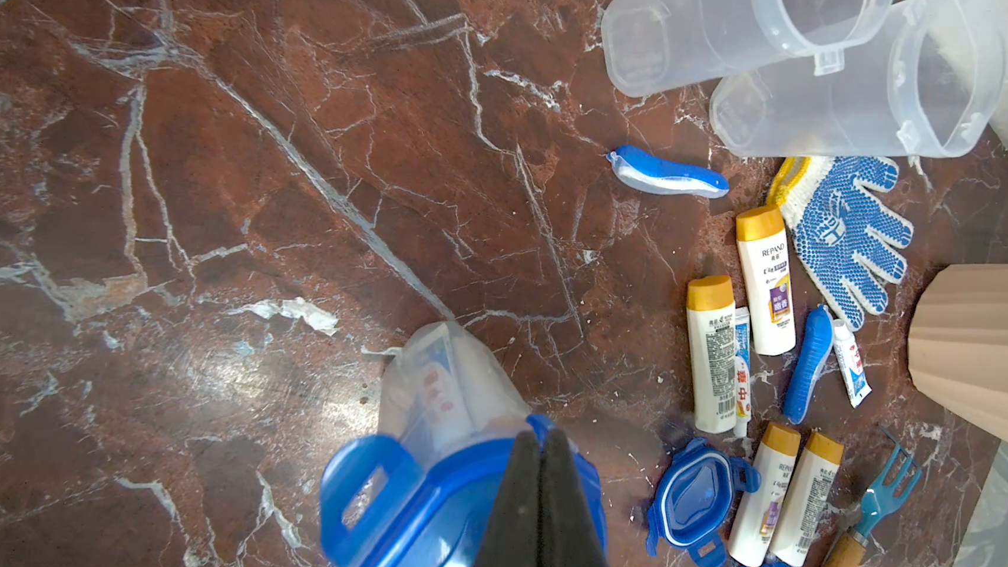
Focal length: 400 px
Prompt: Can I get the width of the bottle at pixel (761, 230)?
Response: 3.7 cm

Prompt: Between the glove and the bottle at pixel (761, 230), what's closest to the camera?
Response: the bottle

